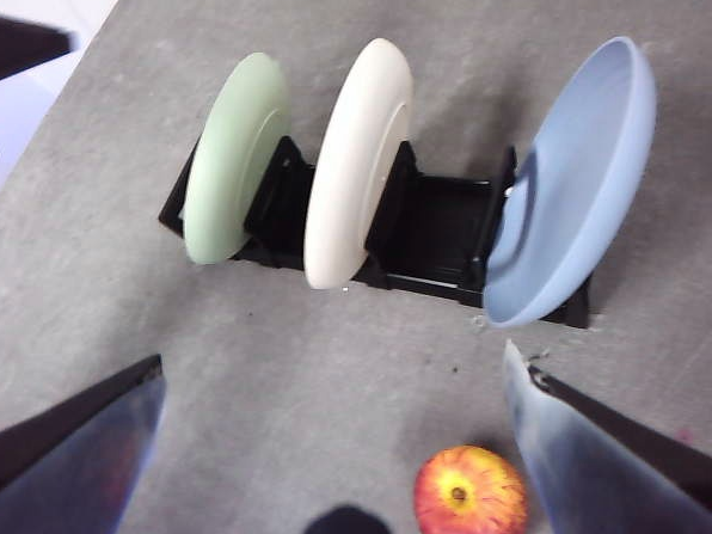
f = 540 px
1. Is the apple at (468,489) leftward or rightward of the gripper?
Right.
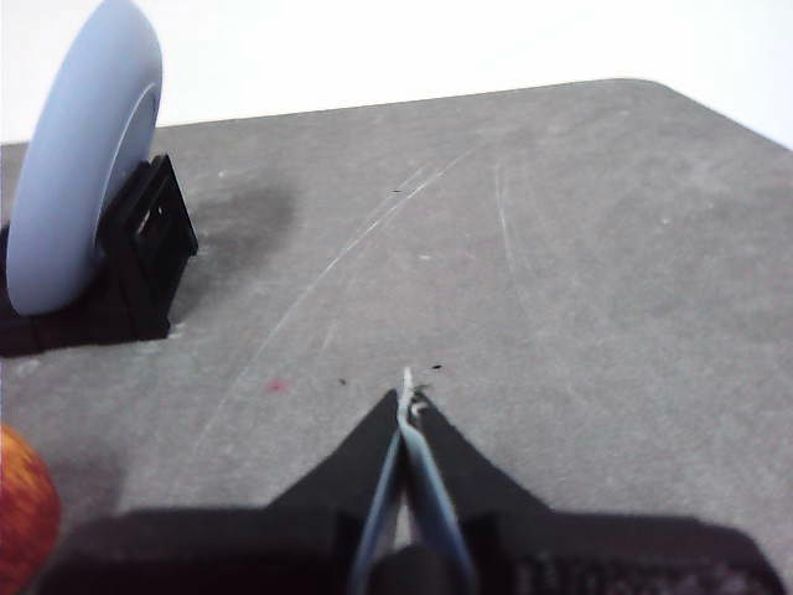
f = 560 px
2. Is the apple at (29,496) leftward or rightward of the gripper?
Left.
